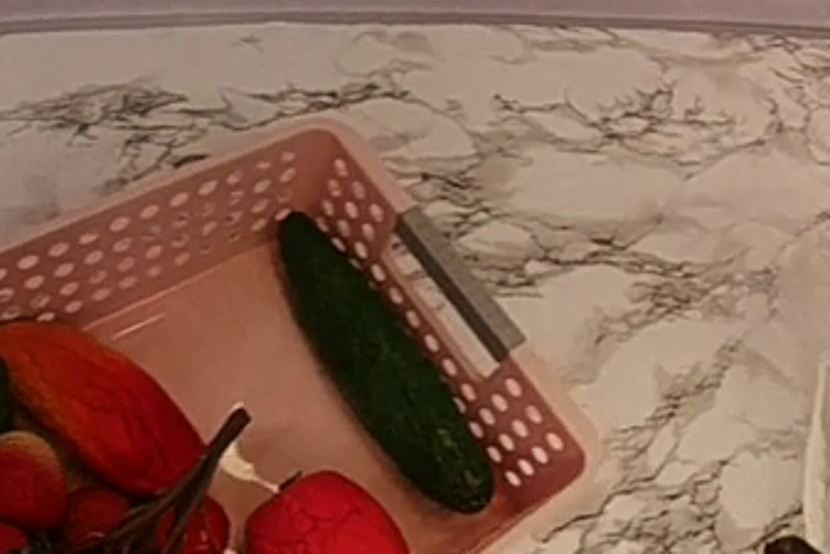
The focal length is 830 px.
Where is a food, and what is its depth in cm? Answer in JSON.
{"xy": [390, 385], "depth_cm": 36.8}
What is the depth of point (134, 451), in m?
0.32
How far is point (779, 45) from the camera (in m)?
0.69
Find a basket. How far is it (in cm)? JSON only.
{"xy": [166, 269], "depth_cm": 40.7}
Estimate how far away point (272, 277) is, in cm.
43.5
